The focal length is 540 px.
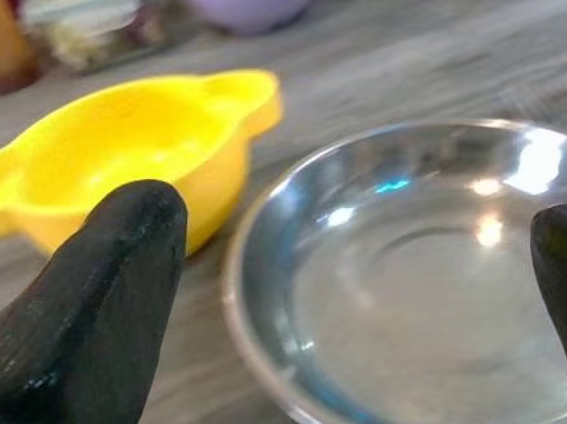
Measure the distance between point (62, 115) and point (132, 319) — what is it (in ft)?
0.68

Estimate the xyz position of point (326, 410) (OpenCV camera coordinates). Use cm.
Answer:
(1.2, 5.4, 15.0)

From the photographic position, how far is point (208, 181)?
211mm

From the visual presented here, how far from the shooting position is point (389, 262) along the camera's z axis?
218 millimetres

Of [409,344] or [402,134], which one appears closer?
[409,344]

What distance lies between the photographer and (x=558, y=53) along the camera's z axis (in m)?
0.34

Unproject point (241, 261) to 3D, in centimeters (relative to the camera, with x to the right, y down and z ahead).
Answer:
(-1.5, 1.8, 19.8)

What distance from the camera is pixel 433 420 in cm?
16.4

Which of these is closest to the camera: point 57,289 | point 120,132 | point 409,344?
point 57,289

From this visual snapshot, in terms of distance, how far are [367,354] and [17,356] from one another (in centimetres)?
14.6

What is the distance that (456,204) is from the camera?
22.6 centimetres

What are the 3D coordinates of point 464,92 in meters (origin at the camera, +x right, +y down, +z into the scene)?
(0.112, -0.074, 0.318)

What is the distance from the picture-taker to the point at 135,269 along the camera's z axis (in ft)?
0.25

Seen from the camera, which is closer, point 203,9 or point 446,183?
point 446,183

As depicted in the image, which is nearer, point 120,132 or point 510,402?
point 510,402

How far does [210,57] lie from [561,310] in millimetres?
386

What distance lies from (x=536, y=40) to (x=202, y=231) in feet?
0.92

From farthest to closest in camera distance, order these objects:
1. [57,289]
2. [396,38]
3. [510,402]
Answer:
[396,38], [510,402], [57,289]

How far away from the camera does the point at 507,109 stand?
29.4 centimetres

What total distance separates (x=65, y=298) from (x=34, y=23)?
1.357 ft

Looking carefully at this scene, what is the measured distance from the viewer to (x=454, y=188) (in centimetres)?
22.9

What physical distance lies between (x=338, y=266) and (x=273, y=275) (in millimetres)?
30

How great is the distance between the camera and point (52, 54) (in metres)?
0.45
